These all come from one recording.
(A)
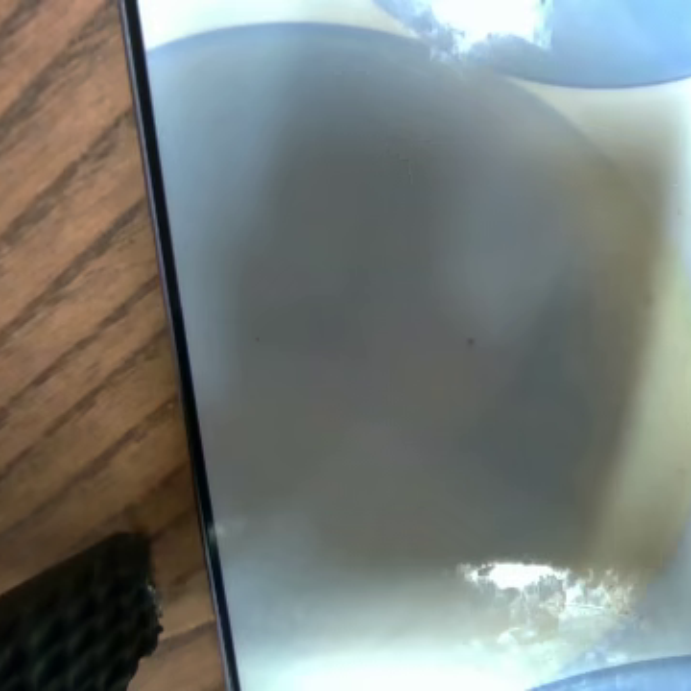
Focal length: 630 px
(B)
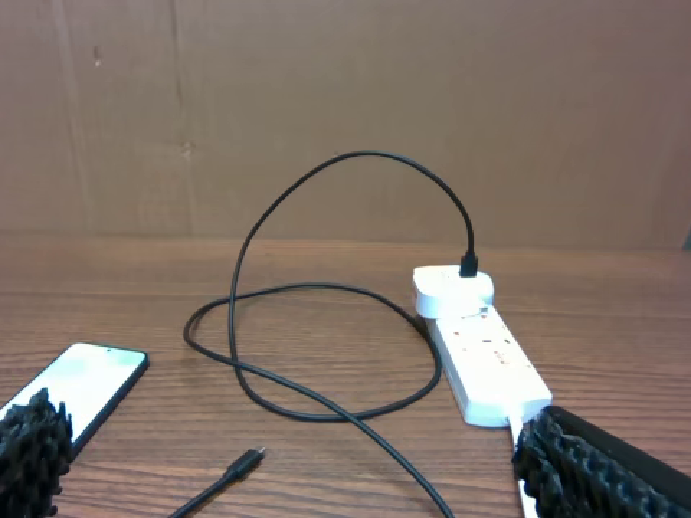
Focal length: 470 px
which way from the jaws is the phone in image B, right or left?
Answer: Left
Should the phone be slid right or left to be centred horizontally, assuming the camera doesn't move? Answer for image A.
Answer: Left
